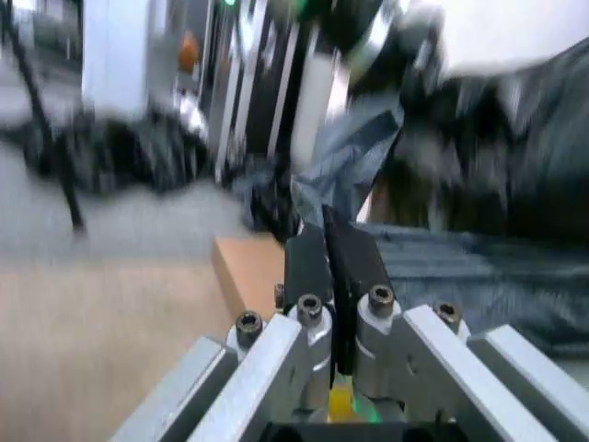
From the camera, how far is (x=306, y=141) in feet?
3.956

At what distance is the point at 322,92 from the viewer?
1.126 m

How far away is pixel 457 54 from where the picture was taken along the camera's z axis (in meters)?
0.539

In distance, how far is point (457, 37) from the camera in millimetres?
539

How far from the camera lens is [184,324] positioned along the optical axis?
2.025ft
